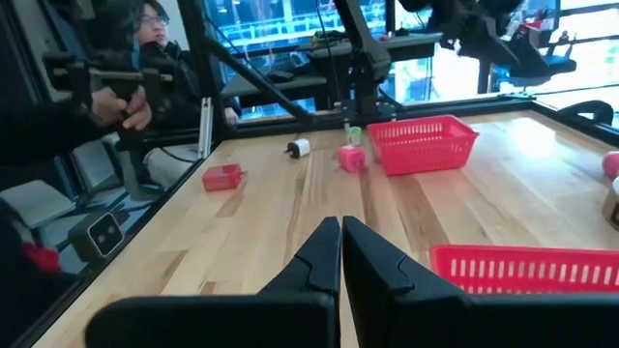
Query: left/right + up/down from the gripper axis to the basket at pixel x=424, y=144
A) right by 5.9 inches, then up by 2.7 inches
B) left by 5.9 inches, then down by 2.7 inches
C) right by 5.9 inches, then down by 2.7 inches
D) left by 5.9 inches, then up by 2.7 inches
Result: C
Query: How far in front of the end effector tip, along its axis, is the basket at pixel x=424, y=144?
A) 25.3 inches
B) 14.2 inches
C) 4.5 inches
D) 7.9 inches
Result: B
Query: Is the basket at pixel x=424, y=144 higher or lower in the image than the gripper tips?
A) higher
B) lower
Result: A
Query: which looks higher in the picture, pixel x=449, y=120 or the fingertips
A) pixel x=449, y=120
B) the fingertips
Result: A
